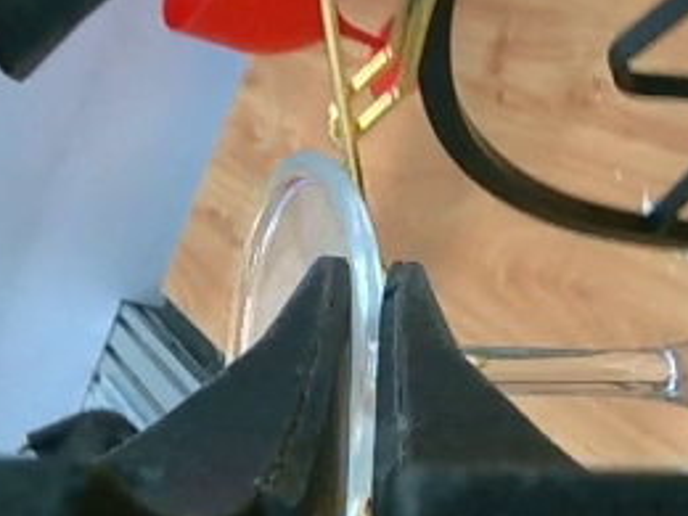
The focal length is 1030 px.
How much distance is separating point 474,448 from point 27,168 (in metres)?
0.88

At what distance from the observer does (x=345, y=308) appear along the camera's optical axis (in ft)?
0.41

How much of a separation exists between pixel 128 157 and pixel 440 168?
38.8cm

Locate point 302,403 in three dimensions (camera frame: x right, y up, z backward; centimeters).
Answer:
(-0.3, -1.3, -9.4)

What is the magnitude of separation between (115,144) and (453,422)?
885 mm

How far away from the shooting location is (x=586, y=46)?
579 millimetres

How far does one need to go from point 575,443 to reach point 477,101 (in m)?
0.23

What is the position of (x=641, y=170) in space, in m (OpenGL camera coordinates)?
(0.156, 0.045, -0.528)

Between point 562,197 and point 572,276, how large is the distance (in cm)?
21.1

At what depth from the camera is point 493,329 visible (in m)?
0.59

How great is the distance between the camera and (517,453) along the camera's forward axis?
8.0 centimetres

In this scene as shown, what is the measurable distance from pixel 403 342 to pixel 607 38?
1.628ft

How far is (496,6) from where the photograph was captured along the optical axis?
2.137 feet

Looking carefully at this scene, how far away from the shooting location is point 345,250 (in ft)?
0.51

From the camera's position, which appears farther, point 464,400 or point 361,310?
point 361,310

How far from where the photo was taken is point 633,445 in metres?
0.50

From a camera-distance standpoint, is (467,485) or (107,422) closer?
(467,485)

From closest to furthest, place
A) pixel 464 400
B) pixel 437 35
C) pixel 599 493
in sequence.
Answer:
pixel 599 493
pixel 464 400
pixel 437 35

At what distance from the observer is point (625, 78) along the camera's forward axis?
296mm

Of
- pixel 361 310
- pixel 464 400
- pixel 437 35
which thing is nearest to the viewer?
pixel 464 400

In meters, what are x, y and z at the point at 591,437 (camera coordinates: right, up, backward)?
(0.125, -0.090, -0.520)

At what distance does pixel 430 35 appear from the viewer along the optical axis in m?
0.26

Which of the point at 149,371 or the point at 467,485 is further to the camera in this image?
the point at 149,371
